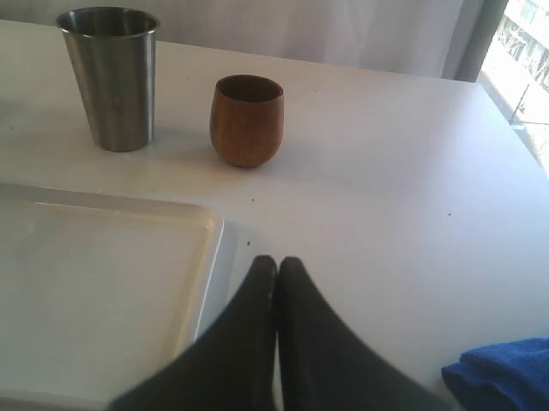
Does a 1 in opening suffice to grasp the wooden cup at column 247, row 120 across its width? Return a boolean. -> false
I'd like the distance from the camera to the steel tumbler at column 109, row 77. Answer in inches. -> 15.0
Out of the blue cloth at column 503, row 377 and the wooden cup at column 247, row 120, which is closer in? -> blue cloth
